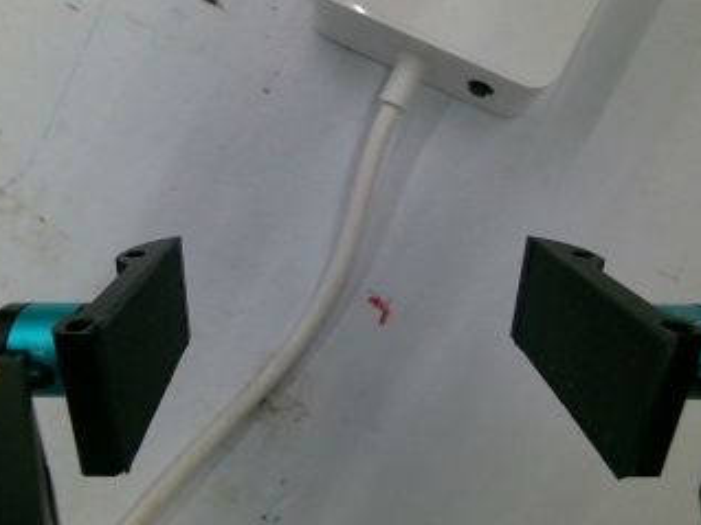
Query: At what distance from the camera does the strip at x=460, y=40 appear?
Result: Looks like 5.9 in.
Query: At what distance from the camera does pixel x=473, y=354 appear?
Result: Looks like 7.1 in.
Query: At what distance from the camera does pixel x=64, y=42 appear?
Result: Looks like 7.2 in.
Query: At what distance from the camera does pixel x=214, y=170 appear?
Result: Looks like 7.1 in.
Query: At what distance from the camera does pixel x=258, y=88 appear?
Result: Looks like 7.1 in.
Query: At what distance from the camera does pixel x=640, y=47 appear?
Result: Looks like 7.0 in.
